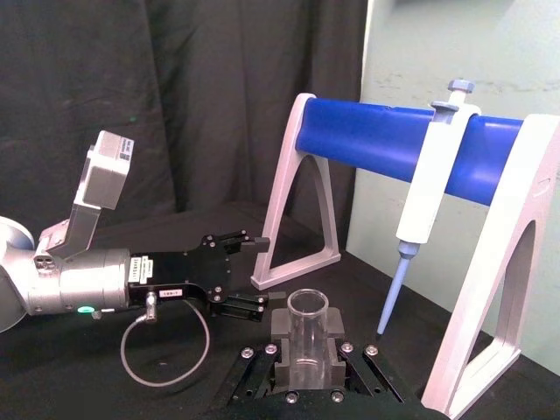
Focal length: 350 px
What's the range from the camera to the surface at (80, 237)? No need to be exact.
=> 27 centimetres
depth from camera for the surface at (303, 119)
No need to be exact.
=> 46 centimetres
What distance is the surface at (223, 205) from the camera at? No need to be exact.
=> 84 centimetres
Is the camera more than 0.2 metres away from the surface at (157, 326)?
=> yes
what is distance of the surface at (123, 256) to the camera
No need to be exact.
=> 33 centimetres
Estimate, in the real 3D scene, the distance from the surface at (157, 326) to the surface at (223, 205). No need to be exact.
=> 44 centimetres
